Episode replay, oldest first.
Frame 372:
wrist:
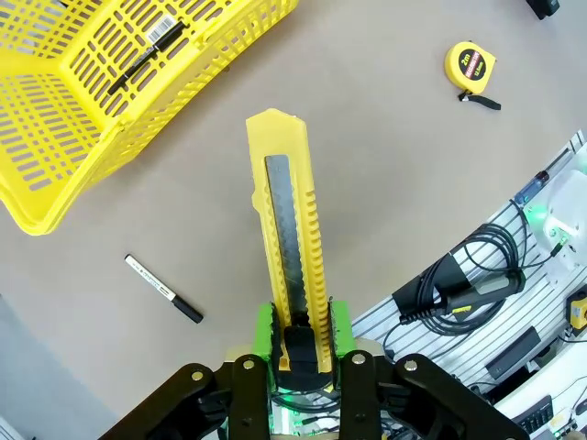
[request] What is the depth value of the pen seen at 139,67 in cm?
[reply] ~33.8 centimetres
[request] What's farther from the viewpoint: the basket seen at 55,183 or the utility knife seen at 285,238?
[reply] the basket
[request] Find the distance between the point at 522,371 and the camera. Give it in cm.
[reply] ~63.4 centimetres
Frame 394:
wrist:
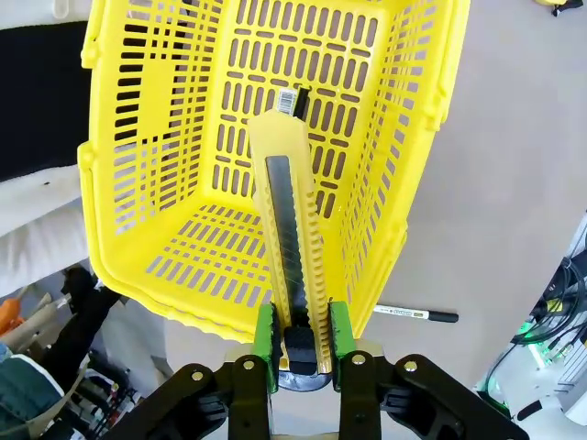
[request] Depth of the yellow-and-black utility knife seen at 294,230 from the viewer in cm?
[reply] ~12.3 centimetres
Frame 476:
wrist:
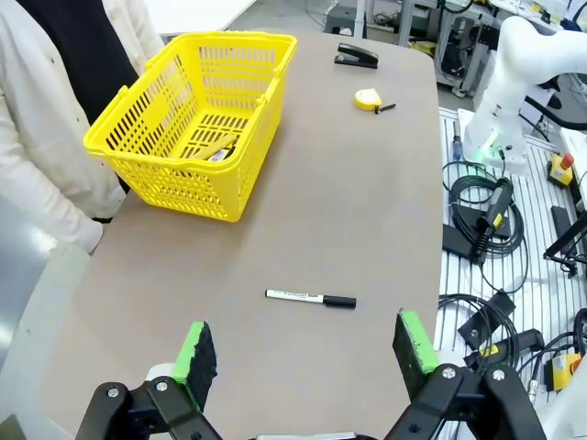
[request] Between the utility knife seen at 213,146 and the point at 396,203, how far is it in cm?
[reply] ~37.4 centimetres
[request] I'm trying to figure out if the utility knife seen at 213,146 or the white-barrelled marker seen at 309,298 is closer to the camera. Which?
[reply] the white-barrelled marker
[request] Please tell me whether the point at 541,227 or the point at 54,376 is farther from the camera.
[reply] the point at 541,227
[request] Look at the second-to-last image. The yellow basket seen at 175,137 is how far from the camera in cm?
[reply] ~33.9 centimetres
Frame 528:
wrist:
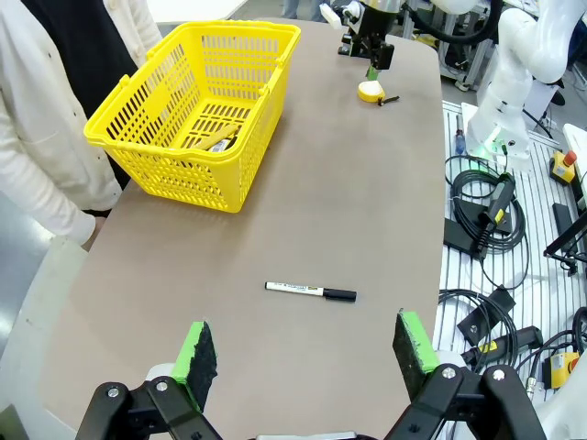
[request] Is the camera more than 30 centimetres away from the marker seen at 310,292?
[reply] yep
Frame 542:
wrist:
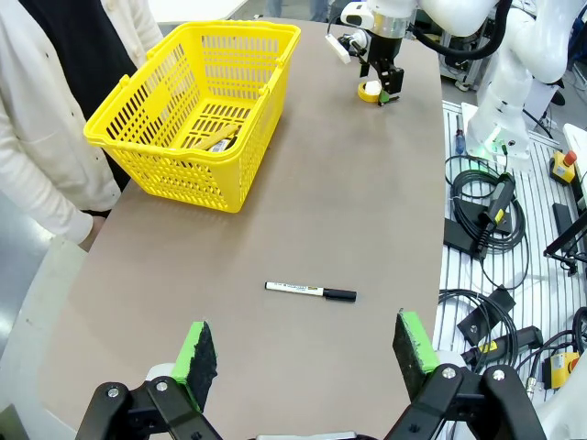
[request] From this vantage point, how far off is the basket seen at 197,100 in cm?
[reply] ~68.5 centimetres
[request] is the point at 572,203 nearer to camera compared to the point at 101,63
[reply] nope
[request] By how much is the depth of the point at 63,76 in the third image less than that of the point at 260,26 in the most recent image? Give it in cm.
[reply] 11.8 centimetres
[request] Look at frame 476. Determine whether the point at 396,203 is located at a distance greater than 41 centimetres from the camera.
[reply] yep
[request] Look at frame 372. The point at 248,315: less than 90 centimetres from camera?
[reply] yep
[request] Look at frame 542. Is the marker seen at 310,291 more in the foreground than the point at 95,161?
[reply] yep
